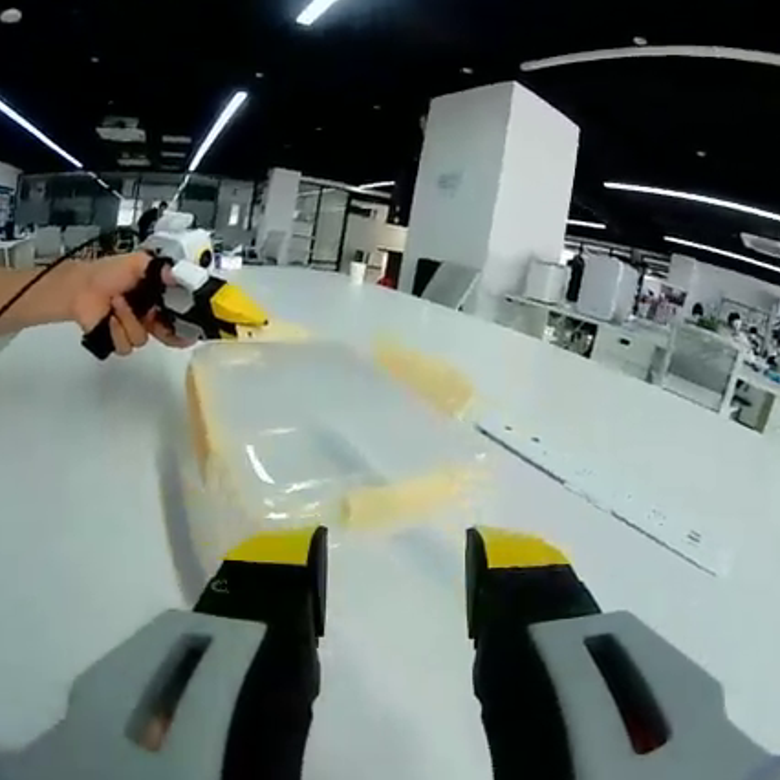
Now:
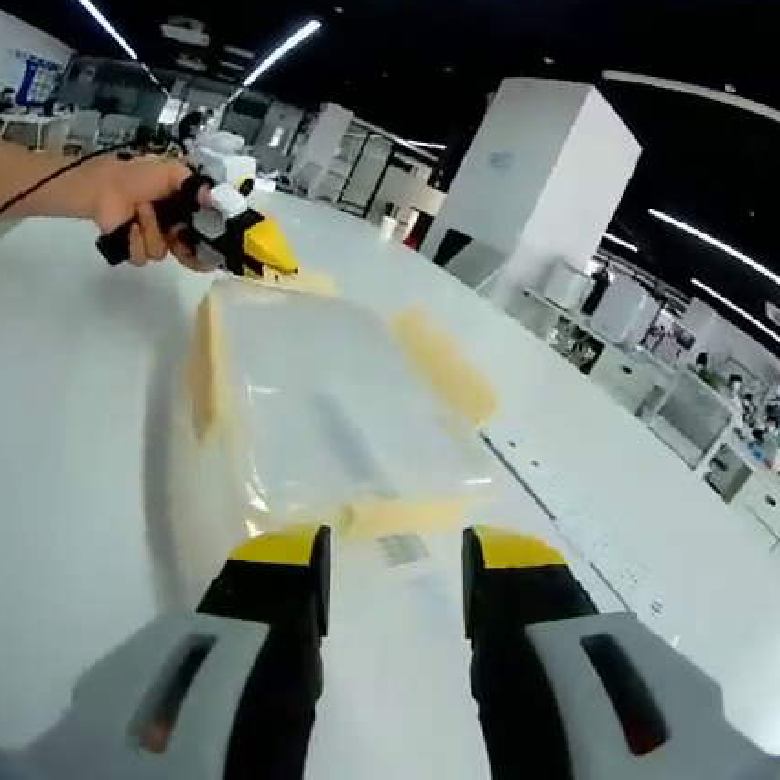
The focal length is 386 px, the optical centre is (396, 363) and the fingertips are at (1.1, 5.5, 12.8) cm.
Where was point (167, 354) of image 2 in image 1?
[168, 429]
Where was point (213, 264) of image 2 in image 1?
[193, 337]
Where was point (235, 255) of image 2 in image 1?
[209, 323]
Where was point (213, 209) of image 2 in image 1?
[178, 286]
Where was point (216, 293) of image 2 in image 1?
[198, 360]
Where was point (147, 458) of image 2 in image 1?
[168, 520]
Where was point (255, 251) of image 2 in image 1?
[225, 314]
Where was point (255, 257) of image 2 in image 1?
[226, 319]
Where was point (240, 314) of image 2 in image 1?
[223, 373]
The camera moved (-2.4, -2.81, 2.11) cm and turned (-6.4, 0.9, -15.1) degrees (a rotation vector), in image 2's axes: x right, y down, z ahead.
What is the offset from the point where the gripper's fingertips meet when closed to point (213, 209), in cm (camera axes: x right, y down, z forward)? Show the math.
Match in image 1: (178, 286)
Lens distortion: large, but it has little effect on this depth
Without the rotation = (178, 286) rotated by (6.4, -0.9, 15.1) degrees = (196, 181)
Disparity in y = 181 − 209 = -28 px
Pixels from centre = 181 − 363 = -182 px
Depth = (focal length × move down − pixels from centre × move ahead) / disparity = (386 × (-2.81) − (-182) × 2.11) / (-28) = (-1084.66 − (-384.02)) / (-28) = -700.64 / (-28) = 25.0 cm
Right of the camera ≈ -13.8 cm
Down from the camera ≈ -11.6 cm
From the fingertips = (right, down, depth) − fingertips = (-13.8, -11.6, 25.0) − (1.1, 5.5, 12.8) = (-14.9, -17.1, 12.2) cm
Would the fingertips close on that exact spot? no
